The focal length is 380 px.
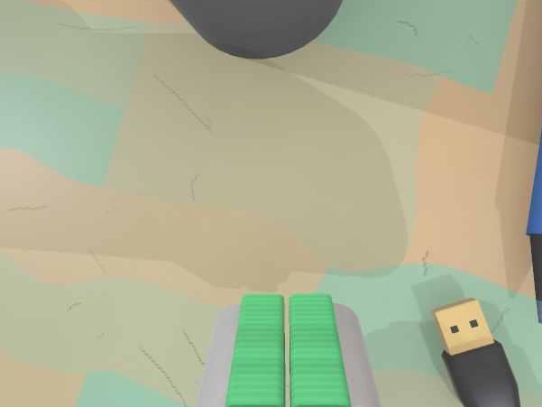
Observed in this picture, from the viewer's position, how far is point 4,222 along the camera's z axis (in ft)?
0.434

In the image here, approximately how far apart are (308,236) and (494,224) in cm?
5.4

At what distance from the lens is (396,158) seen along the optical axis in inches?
4.63

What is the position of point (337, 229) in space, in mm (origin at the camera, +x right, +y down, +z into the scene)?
(20, 8, 117)

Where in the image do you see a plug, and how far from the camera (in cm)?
(476, 362), 10.0 cm

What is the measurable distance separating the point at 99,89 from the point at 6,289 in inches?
2.92

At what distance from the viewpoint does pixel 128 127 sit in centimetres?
13.0

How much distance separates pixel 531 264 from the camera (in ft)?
0.358

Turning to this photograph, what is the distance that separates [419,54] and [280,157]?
0.178 ft

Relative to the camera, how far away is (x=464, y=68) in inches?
4.65

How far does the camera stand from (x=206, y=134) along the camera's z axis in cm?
12.6

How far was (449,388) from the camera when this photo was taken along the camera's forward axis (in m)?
0.108

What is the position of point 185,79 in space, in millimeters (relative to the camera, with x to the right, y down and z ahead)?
(-29, -42, 130)

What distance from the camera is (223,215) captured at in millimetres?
123

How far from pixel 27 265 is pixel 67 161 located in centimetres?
3.7
